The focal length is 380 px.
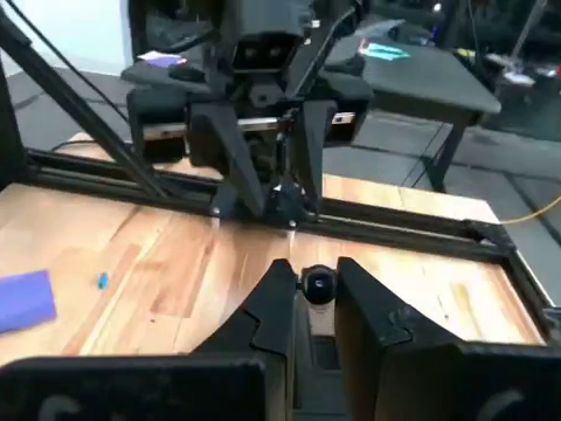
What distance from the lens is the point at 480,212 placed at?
652mm

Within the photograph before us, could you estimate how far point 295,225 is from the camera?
0.516 metres

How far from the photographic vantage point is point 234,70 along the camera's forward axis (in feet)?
0.838

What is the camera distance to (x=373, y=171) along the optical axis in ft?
8.092

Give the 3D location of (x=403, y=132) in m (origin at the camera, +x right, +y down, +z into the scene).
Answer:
(1.004, -0.634, 3.099)

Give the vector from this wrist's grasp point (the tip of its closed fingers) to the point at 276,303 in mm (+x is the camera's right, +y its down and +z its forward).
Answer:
(-10, 0, -33)

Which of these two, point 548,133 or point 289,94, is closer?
point 289,94

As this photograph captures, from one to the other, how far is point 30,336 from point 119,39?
3184mm

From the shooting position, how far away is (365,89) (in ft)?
0.959

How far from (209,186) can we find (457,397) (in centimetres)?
54.0

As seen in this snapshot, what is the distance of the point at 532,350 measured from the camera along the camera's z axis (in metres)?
0.036

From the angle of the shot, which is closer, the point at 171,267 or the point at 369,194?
the point at 171,267

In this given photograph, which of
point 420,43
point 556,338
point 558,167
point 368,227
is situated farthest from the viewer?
point 558,167

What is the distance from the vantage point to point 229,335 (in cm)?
6.3

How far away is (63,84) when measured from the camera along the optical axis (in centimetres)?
46.0

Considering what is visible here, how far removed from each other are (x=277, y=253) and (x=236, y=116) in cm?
25.9

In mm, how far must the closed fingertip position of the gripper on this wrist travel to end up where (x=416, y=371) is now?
62

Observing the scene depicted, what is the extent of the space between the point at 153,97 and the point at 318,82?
0.119 meters

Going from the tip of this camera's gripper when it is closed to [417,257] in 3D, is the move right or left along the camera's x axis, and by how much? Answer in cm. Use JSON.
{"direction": "right", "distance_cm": 18.3}

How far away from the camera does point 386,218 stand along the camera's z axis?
1.887 feet

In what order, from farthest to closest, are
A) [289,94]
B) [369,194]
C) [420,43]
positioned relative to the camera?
[420,43] → [369,194] → [289,94]

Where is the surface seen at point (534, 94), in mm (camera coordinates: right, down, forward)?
(1224, -561, 1825)

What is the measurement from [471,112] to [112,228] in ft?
2.210

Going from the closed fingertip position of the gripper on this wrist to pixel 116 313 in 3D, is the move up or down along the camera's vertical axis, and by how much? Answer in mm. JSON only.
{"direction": "down", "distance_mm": 88}

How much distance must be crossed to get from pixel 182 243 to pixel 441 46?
3.328 ft

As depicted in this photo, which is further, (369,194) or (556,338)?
(369,194)

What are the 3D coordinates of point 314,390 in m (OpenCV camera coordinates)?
(0.027, 0.141, 0.298)
